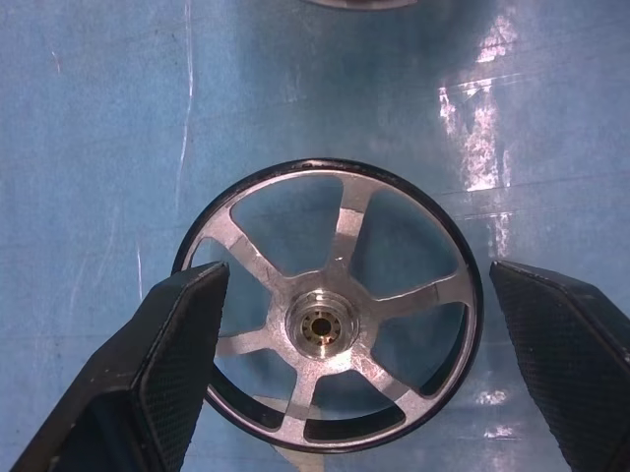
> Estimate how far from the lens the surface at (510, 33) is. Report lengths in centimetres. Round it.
12 centimetres.
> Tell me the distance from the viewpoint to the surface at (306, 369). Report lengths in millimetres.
109 millimetres.
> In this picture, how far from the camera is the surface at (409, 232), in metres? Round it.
0.13 metres.
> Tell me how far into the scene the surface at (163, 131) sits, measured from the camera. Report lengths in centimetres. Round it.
15 centimetres.
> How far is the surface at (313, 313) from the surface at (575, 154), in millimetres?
93 millimetres.
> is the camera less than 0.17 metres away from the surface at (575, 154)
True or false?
True.
